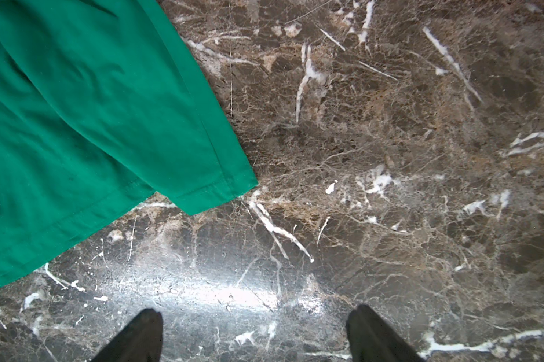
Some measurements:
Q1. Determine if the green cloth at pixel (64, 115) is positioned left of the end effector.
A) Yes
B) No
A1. A

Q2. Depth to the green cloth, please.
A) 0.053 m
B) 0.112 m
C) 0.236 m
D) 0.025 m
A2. C

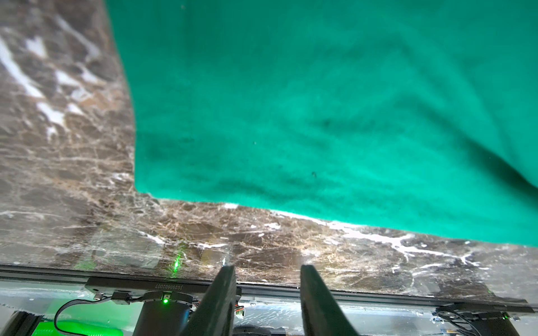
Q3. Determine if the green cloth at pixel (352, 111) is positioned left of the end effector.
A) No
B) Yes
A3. A

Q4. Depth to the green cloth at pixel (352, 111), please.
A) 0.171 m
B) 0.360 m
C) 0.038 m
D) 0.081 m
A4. D

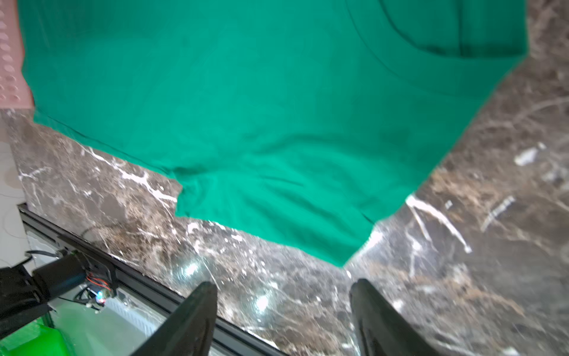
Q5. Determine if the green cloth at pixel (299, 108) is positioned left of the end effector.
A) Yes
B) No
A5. B

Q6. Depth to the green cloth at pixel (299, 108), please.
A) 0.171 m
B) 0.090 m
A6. A

